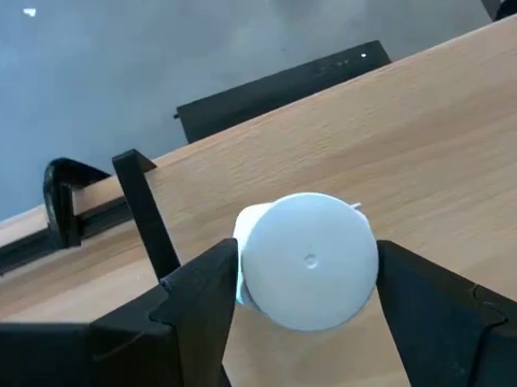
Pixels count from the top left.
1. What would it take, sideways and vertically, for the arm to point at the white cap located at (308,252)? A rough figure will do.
Left by 0 cm, then up by 1 cm.
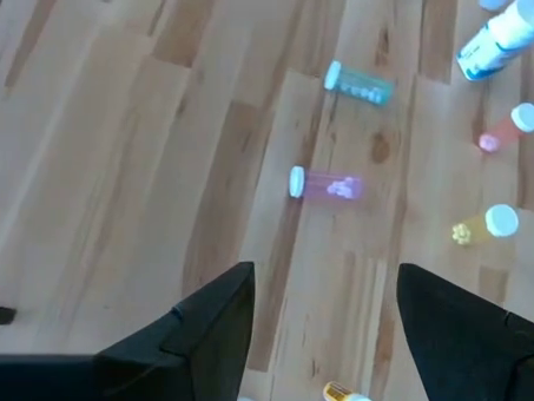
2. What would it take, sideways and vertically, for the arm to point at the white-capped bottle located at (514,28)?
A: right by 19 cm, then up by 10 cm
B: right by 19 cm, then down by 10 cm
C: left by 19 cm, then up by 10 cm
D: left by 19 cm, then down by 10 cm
A
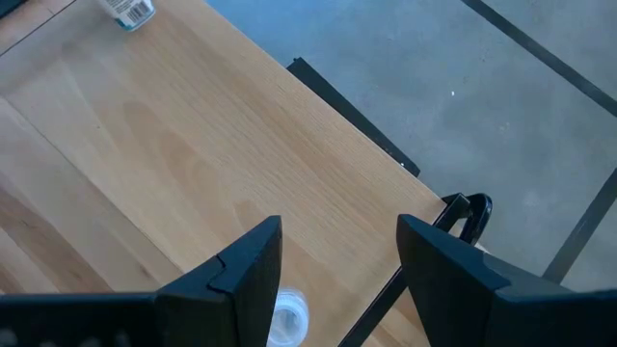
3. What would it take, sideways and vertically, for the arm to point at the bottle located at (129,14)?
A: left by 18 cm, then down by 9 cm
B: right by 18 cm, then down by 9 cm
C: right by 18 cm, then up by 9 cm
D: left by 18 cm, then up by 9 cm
D
